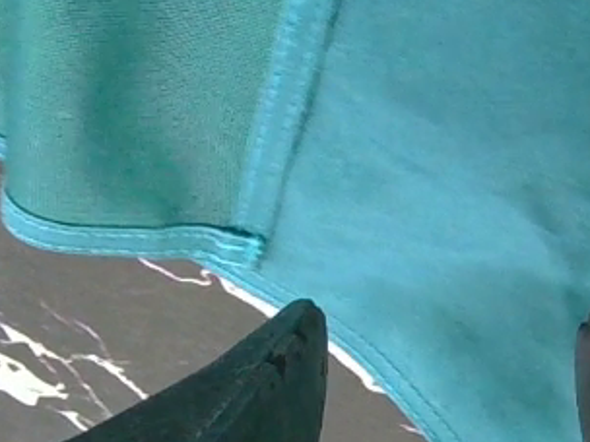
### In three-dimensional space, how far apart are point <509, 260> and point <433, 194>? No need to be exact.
2 cm.

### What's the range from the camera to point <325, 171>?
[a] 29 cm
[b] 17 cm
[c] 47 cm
b

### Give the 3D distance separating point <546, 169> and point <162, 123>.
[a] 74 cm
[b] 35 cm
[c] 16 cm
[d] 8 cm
d

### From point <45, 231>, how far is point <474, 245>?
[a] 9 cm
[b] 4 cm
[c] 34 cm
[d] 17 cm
a

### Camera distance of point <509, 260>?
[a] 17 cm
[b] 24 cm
a

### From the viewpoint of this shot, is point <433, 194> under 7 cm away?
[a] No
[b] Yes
a

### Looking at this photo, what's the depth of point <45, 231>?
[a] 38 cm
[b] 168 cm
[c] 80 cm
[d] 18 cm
d

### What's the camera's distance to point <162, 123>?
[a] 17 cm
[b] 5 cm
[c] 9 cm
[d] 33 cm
a

